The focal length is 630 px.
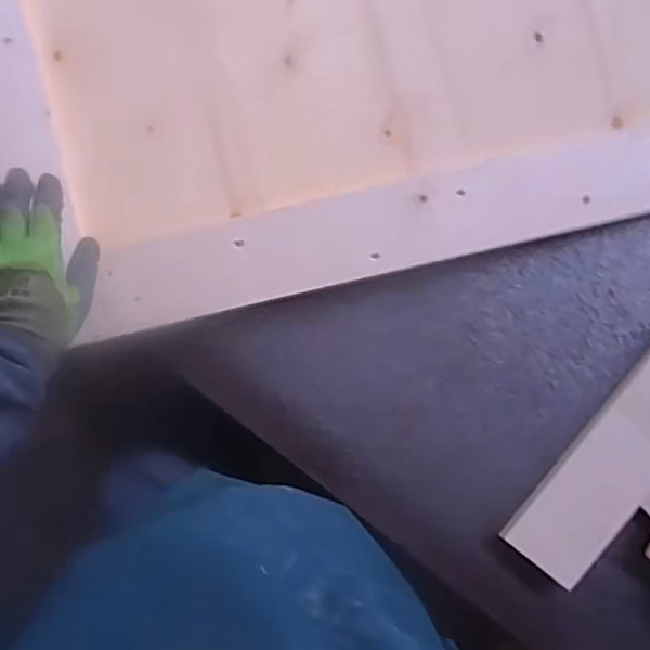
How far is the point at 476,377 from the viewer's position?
705mm

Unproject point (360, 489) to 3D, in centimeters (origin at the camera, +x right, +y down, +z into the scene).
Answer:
(3.9, 18.4, 69.1)

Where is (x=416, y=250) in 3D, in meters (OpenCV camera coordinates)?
(0.095, -0.075, 0.674)

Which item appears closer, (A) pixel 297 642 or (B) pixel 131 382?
(A) pixel 297 642

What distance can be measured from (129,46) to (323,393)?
1.381 feet

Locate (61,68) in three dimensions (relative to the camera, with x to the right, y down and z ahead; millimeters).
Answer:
(-274, -264, 667)

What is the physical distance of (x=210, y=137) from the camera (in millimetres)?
683

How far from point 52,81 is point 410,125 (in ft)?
1.232

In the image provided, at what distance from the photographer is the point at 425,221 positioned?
0.679m

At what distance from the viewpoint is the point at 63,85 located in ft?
2.182

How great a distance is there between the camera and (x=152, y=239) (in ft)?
2.175

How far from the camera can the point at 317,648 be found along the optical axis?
290 millimetres

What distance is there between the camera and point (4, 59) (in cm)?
65.5

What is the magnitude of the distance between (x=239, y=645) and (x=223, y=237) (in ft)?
1.542

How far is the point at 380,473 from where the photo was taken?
27.39 inches

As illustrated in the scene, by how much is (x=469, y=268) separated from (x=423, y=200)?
90 mm

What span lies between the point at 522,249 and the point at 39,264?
49.7cm

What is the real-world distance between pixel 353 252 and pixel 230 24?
27.7 centimetres

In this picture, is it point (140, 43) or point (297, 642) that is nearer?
point (297, 642)

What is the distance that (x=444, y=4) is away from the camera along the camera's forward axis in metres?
0.724

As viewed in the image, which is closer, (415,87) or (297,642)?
(297,642)
